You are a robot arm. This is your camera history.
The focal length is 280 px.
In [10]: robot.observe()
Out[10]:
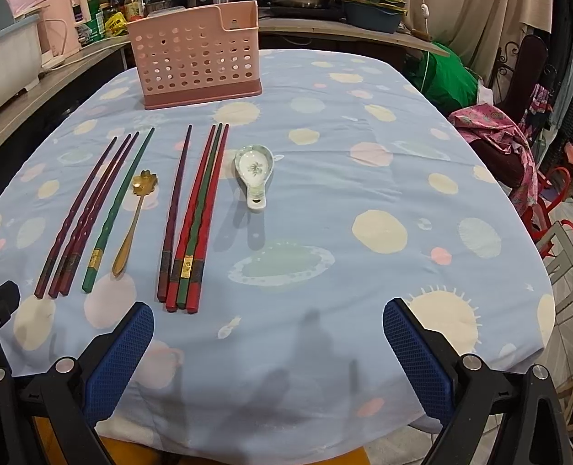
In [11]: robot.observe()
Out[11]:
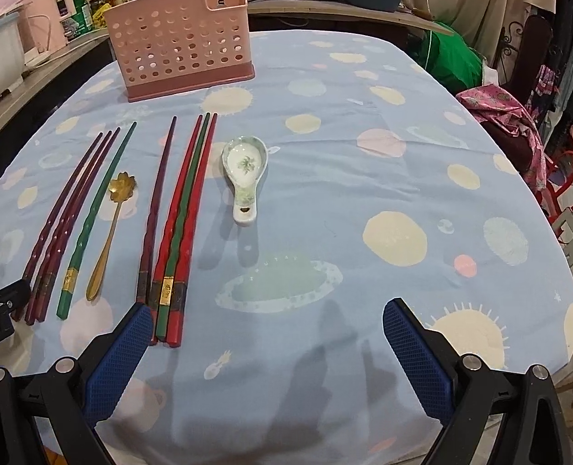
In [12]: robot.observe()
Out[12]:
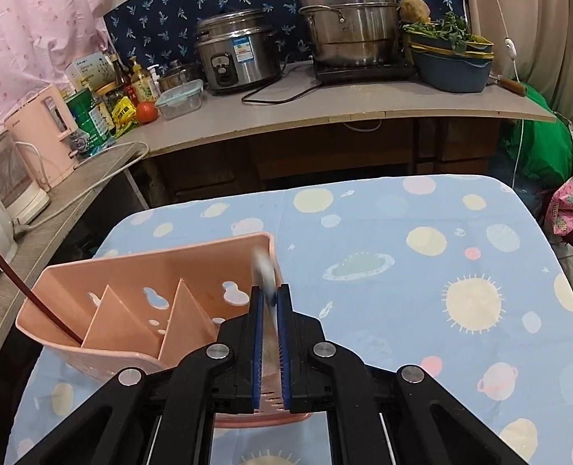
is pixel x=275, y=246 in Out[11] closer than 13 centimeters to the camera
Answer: no
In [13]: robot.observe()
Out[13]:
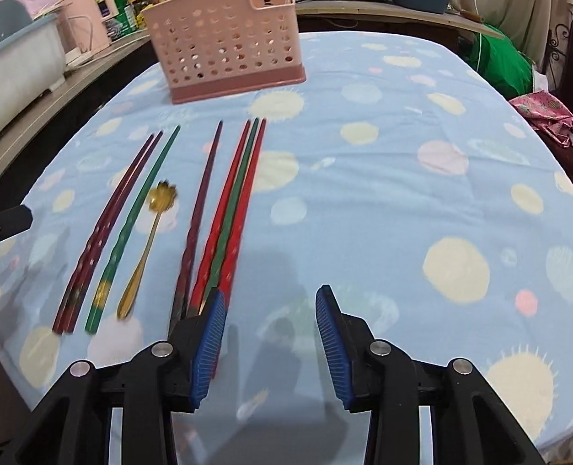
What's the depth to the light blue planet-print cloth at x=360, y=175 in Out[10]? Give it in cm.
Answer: 26.7 centimeters
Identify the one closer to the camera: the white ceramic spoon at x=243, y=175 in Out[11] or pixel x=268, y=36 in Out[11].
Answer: the white ceramic spoon at x=243, y=175 in Out[11]
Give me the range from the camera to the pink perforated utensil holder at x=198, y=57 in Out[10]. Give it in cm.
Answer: 32.2 centimeters
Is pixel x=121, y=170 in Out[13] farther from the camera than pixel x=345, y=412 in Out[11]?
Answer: yes
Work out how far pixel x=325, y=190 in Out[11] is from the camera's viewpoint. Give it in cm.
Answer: 21.1 centimeters
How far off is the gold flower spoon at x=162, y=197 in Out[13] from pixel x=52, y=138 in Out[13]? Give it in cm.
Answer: 65.2 centimeters
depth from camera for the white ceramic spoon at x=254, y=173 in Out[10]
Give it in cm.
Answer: 26.1 centimeters
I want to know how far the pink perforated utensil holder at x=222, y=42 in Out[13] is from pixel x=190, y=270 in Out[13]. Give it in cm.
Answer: 26.8 centimeters
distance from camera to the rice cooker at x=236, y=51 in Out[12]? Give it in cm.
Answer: 68.4 centimeters
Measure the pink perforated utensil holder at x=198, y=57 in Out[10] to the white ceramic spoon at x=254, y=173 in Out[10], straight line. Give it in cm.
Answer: 21.5 centimeters
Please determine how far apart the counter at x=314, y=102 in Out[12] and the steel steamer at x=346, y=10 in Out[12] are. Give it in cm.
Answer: 26.5 centimeters
